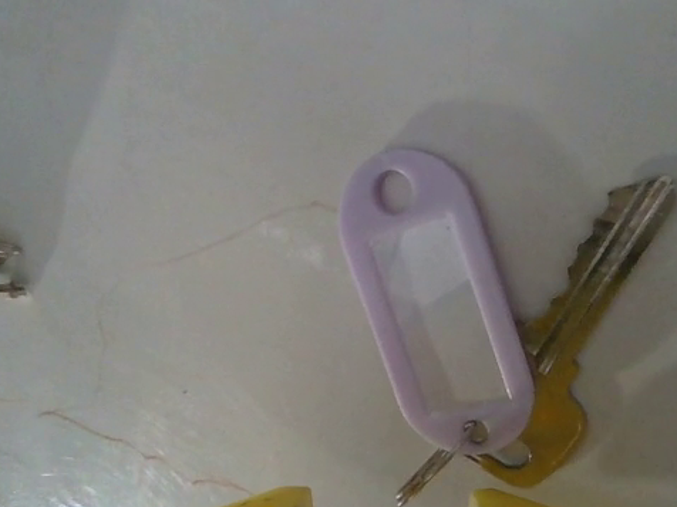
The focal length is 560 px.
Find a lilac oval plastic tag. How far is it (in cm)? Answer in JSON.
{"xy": [421, 259], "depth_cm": 8.7}
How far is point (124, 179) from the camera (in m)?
0.10
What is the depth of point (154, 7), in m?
0.09
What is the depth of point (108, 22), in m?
0.10
